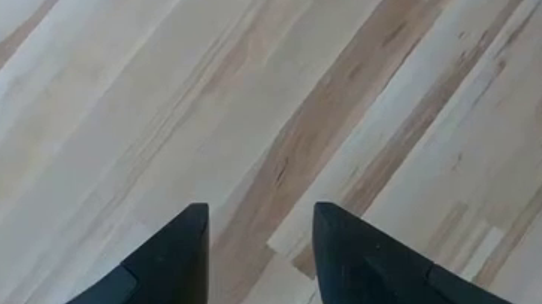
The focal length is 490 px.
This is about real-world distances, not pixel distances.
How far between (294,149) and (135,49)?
156 mm

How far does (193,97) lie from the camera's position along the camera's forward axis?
387mm

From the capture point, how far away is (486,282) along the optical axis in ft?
1.196

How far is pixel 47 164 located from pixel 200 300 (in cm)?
33.6

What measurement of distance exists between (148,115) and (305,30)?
145 millimetres

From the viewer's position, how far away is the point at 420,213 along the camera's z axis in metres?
0.372

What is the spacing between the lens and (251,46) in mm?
393

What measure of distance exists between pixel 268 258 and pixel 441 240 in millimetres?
128

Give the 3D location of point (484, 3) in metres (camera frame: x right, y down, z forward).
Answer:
(0.168, -0.118, 0.398)

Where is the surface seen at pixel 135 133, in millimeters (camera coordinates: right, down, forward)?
(-111, -15, 383)

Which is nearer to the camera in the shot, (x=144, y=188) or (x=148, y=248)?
(x=148, y=248)

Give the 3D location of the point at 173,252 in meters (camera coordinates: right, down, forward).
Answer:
(-0.016, 0.016, 0.078)

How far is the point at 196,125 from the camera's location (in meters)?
0.384

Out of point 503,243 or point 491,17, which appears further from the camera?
point 491,17

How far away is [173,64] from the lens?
1.285 ft

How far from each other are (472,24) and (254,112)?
7.29 inches

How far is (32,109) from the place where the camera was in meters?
0.387

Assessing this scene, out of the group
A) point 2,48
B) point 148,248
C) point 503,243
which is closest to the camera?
point 148,248

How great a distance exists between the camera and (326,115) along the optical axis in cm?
38.4

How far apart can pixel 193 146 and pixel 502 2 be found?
270 mm

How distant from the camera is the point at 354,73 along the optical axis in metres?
0.389

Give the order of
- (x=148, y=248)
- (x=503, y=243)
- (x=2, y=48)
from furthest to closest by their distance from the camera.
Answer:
(x=2, y=48) > (x=503, y=243) > (x=148, y=248)

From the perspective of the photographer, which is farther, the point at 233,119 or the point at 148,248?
the point at 233,119
